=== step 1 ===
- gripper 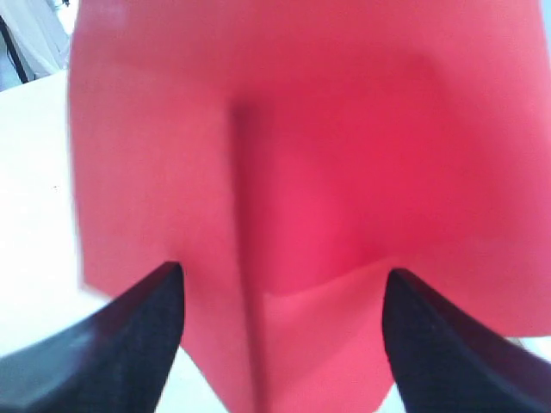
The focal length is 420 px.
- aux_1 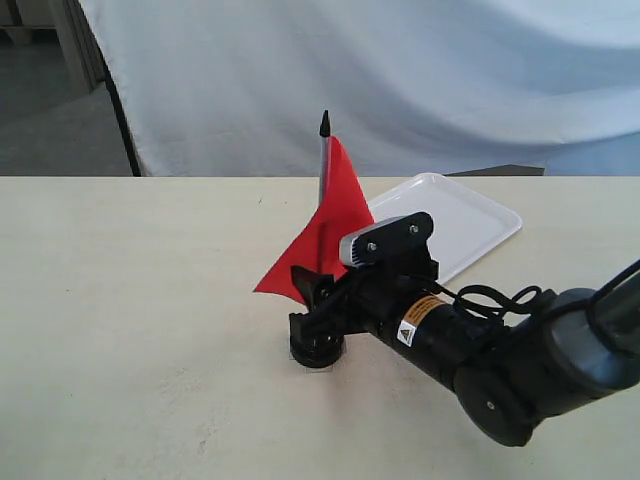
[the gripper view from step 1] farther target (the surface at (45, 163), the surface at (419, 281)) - the surface at (45, 163)
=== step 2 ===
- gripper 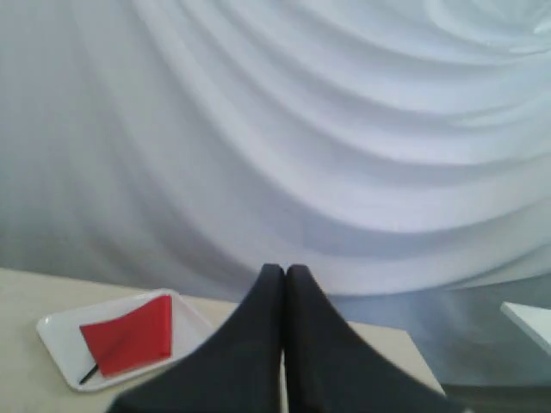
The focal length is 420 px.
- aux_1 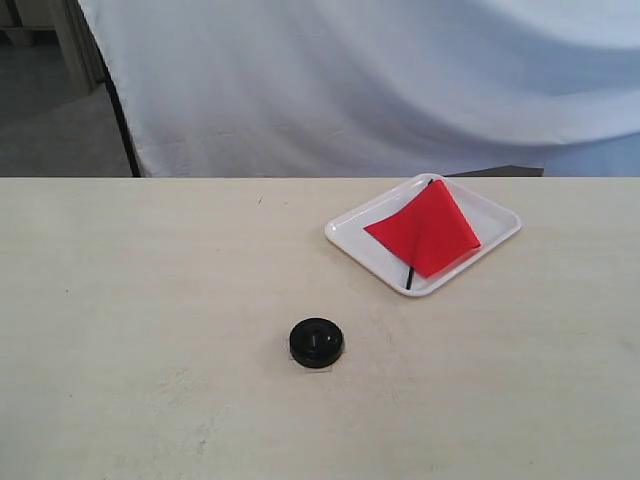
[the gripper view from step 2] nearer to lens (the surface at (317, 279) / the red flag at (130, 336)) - the red flag at (130, 336)
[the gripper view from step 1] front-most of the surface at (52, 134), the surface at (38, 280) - the surface at (38, 280)
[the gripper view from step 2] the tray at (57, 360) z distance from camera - 64.3 cm
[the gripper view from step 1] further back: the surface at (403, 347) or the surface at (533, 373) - the surface at (403, 347)
